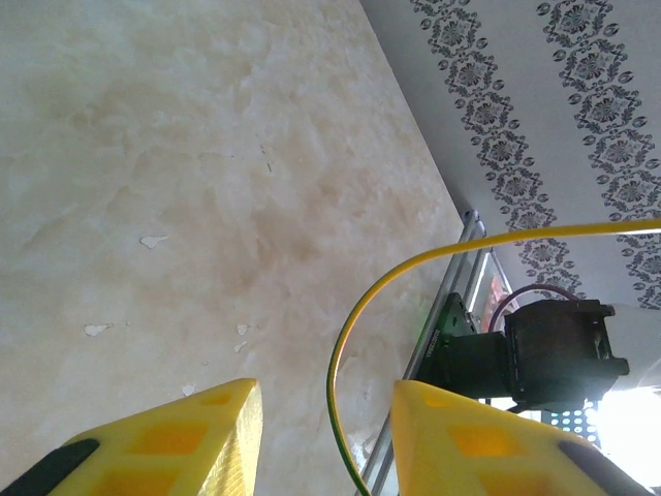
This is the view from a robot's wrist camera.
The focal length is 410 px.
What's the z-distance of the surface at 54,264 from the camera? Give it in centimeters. 17.3
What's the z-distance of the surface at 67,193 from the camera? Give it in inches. 7.2
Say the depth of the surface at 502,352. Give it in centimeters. 36.4
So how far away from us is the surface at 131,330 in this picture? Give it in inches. 7.5
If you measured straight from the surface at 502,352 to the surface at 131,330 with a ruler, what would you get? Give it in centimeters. 31.0
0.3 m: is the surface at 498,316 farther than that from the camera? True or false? True.
